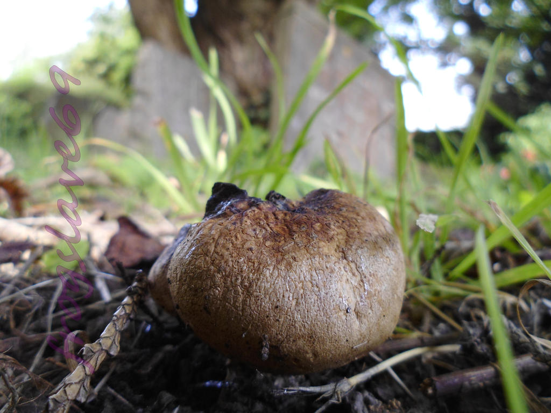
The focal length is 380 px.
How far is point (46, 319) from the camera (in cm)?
9.9
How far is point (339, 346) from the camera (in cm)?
7.3
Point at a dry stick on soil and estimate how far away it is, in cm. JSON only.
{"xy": [476, 377], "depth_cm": 8.4}
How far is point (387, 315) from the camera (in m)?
0.08
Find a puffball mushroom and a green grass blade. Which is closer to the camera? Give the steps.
Puffball mushroom: at (285, 279), depth ≈ 7.3 cm
Green grass blade: at (473, 126), depth ≈ 11.3 cm
Depths: 7.3 < 11.3
Answer: puffball mushroom
